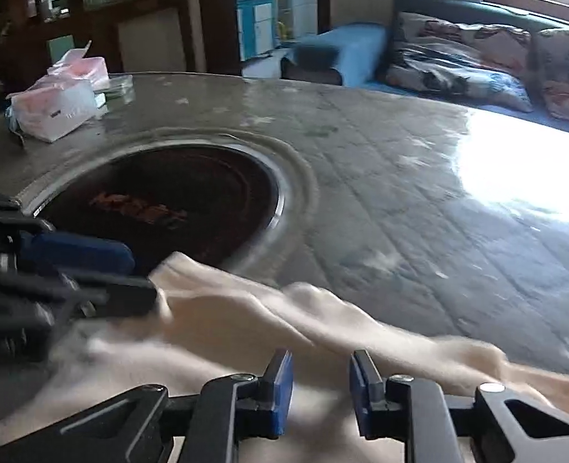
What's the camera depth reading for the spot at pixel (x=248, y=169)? about 14.3 inches
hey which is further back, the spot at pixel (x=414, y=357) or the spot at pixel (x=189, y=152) the spot at pixel (x=189, y=152)
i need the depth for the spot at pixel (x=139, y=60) about 101.6 inches
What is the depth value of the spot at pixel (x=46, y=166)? about 16.5 inches
